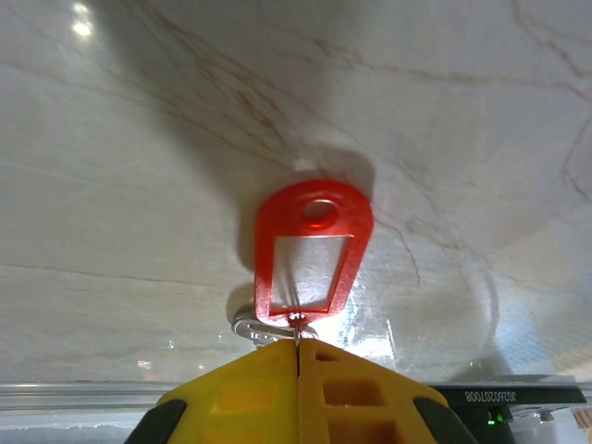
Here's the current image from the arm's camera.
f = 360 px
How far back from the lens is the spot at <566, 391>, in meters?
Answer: ~0.270 meters
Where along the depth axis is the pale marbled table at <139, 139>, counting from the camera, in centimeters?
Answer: ~5.0 centimeters
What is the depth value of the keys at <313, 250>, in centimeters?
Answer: ~7.5 centimeters
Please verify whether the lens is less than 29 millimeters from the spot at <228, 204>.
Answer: no
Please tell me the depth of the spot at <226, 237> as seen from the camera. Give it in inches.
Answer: ~2.8 inches
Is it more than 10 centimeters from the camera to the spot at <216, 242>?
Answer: no
